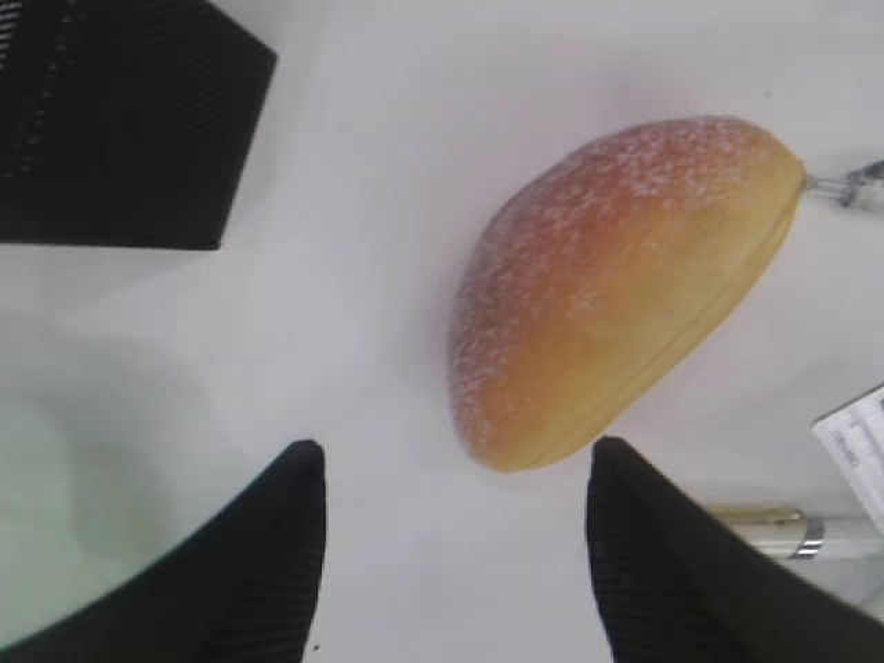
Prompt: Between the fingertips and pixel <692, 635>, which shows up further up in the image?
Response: the fingertips

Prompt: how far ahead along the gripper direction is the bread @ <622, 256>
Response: 67 mm

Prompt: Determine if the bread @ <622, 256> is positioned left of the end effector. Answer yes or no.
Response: no

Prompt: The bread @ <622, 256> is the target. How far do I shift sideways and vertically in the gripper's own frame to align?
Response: right 43 mm / up 23 mm

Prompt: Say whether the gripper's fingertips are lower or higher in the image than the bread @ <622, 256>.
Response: lower

